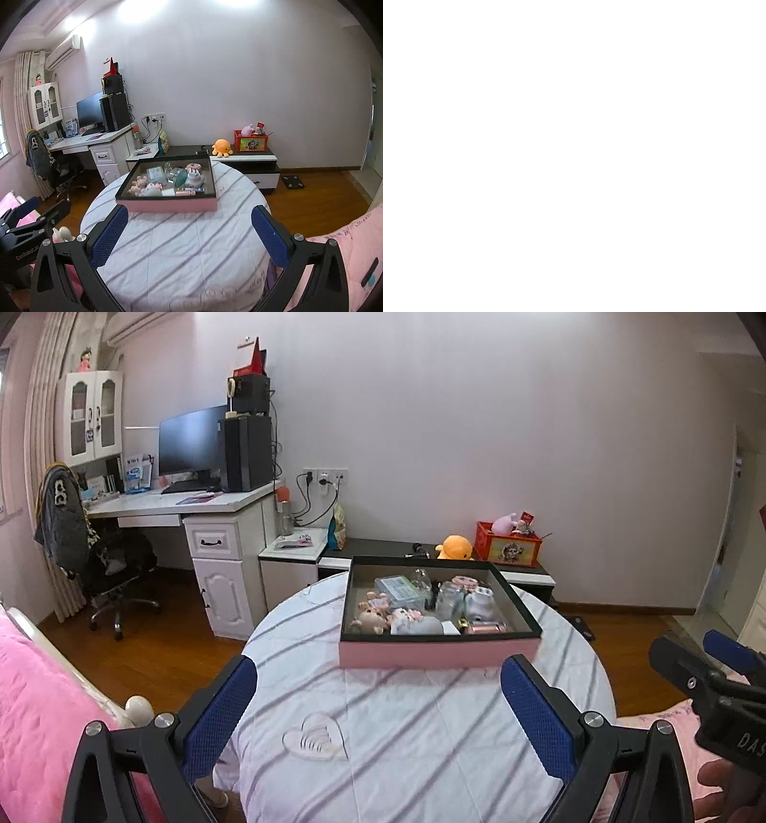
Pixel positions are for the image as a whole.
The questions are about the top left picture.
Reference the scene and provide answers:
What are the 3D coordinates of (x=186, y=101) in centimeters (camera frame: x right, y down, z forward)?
(-2.1, -64.7, 143.2)

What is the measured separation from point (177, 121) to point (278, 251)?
5.182 feet

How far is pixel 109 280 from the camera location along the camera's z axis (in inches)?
7.91

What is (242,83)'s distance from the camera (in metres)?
1.262

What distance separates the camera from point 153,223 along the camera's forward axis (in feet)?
1.154

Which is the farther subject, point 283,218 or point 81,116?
point 81,116

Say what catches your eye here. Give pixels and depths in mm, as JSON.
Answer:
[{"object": "pink tray", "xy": [168, 205], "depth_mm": 368}]

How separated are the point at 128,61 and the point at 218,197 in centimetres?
169.2

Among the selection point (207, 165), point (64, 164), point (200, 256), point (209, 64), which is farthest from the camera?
point (64, 164)

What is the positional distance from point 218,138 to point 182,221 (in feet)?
4.391

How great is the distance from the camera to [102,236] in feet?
0.228

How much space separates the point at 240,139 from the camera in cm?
133.0

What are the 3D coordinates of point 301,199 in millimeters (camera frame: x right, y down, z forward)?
(1189, 365, 1182)

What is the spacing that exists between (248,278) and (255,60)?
1661 mm

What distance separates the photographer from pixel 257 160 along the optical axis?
48.18 inches

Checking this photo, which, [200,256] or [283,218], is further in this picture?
[283,218]

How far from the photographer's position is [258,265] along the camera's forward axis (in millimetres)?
218

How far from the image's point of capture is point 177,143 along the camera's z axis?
5.435ft
